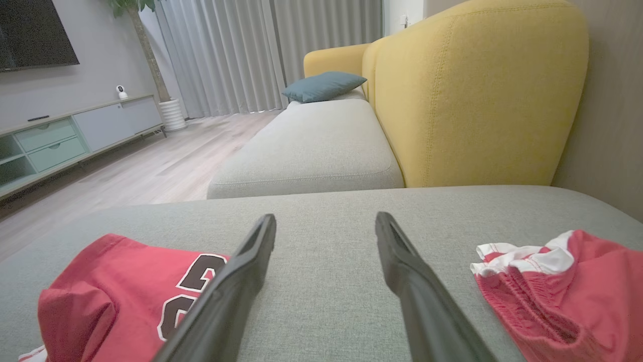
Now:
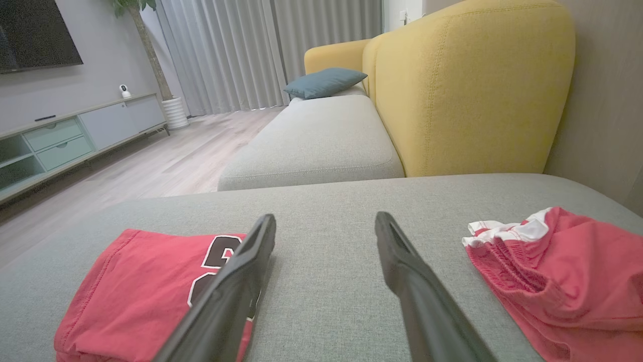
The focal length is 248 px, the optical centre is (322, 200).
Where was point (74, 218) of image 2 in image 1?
[63, 222]
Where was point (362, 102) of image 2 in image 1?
[361, 106]
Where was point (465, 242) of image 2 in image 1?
[474, 269]
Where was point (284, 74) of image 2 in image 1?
[283, 77]
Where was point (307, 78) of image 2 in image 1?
[306, 81]
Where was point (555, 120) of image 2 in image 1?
[566, 129]
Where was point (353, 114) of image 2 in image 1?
[351, 119]
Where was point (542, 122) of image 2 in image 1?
[552, 130]
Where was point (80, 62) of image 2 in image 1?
[76, 62]
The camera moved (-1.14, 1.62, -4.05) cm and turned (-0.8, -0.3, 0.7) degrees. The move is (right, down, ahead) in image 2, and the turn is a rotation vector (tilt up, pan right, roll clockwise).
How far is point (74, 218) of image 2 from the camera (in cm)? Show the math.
Match in image 1: (63, 222)
Lens distortion: too large to triangulate
Depth by eye ≈ 140.8 cm
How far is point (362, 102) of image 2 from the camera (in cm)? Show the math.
Match in image 1: (361, 106)
Lens distortion: small
Without the rotation = (361, 106) rotated by (0.8, 0.3, -0.7) degrees = (361, 101)
Shift in x = 361 - 362 = -1 px, too small to triangulate
Depth by eye ≈ 133.5 cm
